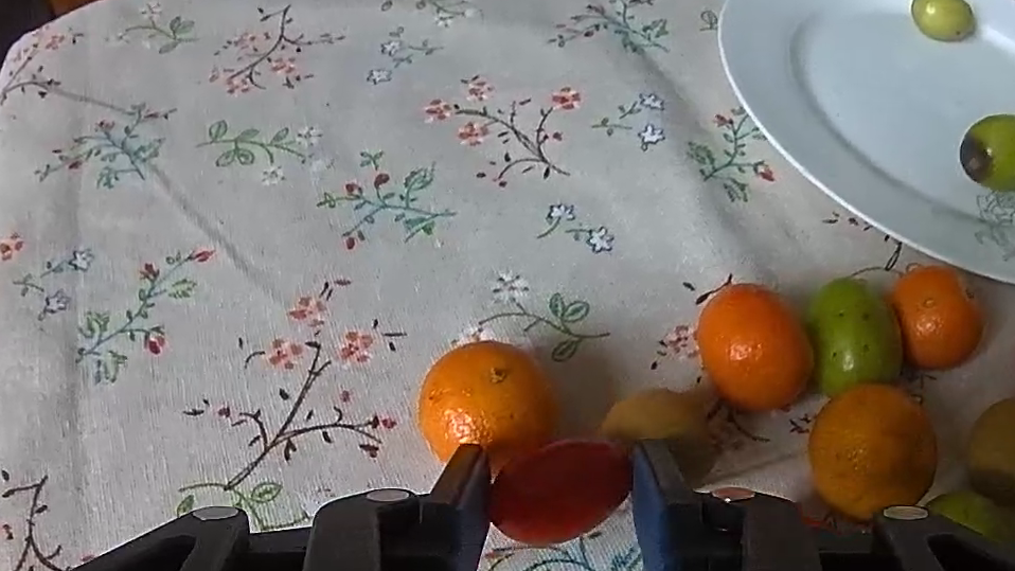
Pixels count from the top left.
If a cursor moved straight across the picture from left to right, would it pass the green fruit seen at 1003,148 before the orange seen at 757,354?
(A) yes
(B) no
(B) no
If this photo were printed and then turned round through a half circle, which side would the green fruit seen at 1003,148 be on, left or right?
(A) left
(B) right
(A) left
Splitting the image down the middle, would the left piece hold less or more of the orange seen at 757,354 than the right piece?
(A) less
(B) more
(A) less
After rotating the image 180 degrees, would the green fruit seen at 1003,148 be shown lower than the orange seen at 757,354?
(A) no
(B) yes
(B) yes
